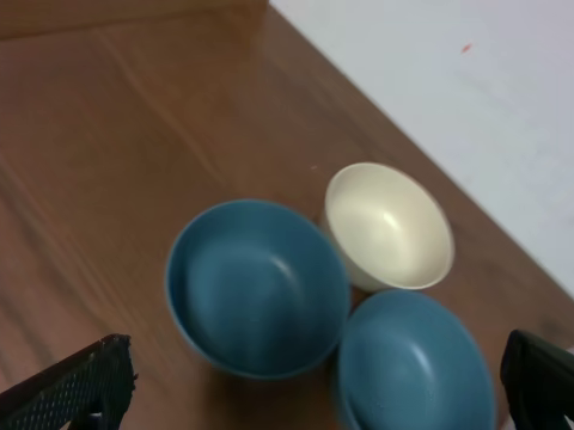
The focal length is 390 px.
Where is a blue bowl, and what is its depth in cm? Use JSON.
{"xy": [257, 284], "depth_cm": 40.8}
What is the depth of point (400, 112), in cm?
65.7
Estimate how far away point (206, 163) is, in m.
0.468
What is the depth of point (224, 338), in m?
0.365
